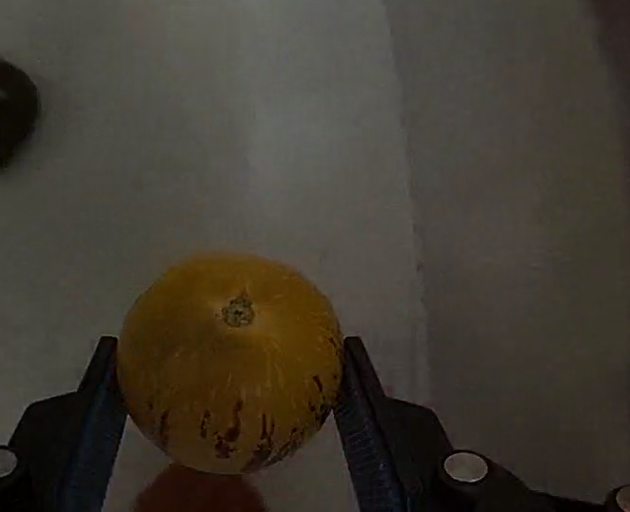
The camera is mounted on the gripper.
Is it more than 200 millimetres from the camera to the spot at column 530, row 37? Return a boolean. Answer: false
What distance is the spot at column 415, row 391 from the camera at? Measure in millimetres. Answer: 195 millimetres
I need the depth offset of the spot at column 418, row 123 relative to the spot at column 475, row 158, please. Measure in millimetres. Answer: 37 millimetres
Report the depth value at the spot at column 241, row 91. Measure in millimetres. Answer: 201 millimetres
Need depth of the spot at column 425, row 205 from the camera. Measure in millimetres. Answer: 200 millimetres
